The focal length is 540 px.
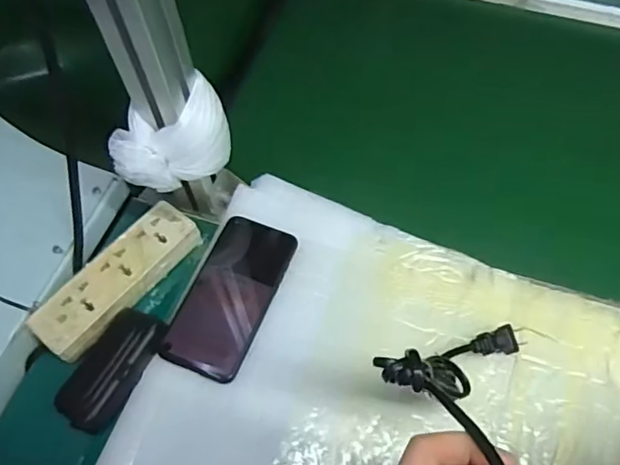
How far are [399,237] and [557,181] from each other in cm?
37.3

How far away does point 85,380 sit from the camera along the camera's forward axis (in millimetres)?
468

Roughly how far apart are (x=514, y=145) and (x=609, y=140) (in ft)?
0.42

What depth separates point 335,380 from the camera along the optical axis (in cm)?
47.6

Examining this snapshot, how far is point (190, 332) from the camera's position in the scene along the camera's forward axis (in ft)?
1.62

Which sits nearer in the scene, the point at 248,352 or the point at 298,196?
the point at 248,352

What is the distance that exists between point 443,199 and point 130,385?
56.1 cm

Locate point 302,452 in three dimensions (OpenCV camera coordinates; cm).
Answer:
(-0.6, 18.4, 45.0)

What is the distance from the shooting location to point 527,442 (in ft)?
1.47

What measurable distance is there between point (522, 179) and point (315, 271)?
1.452 feet

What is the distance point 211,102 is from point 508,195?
1.749 feet

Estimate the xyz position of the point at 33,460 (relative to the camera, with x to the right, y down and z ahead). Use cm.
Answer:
(-23.4, 19.3, 46.1)

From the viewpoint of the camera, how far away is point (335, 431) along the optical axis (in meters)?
0.46

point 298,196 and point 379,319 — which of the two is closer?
point 379,319

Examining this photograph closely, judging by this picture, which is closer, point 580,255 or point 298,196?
point 298,196

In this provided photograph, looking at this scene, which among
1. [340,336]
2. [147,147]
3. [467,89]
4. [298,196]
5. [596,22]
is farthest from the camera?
[467,89]

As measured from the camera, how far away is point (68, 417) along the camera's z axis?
466mm

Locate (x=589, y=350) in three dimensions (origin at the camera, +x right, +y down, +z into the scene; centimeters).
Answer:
(25.7, 10.9, 48.5)

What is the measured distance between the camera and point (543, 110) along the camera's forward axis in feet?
2.58

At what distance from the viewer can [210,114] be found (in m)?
0.46

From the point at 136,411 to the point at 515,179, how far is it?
625mm

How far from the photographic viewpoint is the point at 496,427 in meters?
0.45

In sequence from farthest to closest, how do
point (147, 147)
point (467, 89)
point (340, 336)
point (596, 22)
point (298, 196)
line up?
point (467, 89) → point (596, 22) → point (298, 196) → point (340, 336) → point (147, 147)
